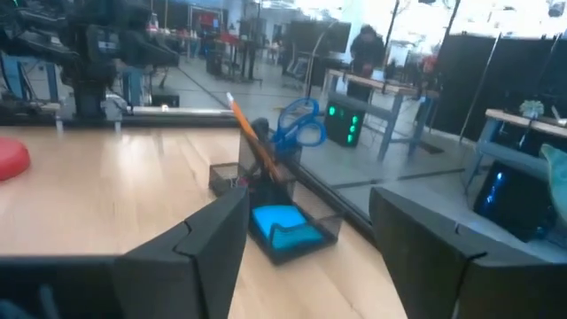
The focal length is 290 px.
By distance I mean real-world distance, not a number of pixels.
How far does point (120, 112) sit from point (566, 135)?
314.2 cm

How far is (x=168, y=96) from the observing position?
8.380ft

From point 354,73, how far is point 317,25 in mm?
770

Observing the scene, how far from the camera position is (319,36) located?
3689 mm

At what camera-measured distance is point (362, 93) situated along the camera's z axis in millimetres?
3716

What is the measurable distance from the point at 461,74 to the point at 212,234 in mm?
4251

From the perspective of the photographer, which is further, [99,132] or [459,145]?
[459,145]

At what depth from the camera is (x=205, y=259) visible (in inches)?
2.70

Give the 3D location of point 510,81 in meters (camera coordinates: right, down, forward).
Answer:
(2.596, -0.871, 3.240)

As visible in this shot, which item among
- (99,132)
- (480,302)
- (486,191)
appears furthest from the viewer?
(486,191)

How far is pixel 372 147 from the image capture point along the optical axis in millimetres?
3871

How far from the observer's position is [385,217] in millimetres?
92

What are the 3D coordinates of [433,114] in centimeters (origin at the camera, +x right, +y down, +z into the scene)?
(197.1, -57.2, 373.2)

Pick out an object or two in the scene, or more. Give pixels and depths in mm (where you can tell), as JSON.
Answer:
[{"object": "pencil", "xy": [250, 131], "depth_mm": 457}, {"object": "organizer", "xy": [265, 191], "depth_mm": 421}, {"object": "blue block", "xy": [283, 225]}]

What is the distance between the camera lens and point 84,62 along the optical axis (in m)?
0.584

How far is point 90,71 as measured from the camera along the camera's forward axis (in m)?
0.599

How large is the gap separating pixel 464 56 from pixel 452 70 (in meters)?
0.201

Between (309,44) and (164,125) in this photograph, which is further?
(309,44)
